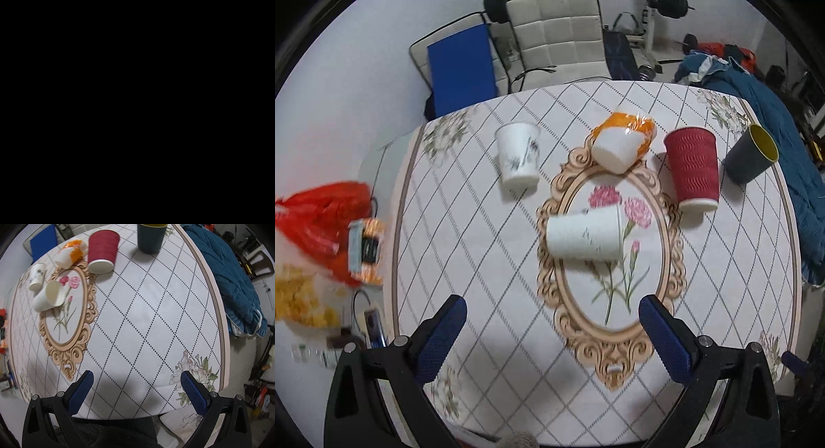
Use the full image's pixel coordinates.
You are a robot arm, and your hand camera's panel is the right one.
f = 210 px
Question: Am I right that the white paper cup @ (583, 234) is wider than 2 centimeters?
[A] No [B] Yes
Answer: B

Question: For this image, determine the depth of the white printed cup @ (518, 155).
[A] 27 centimeters [B] 55 centimeters
Answer: A

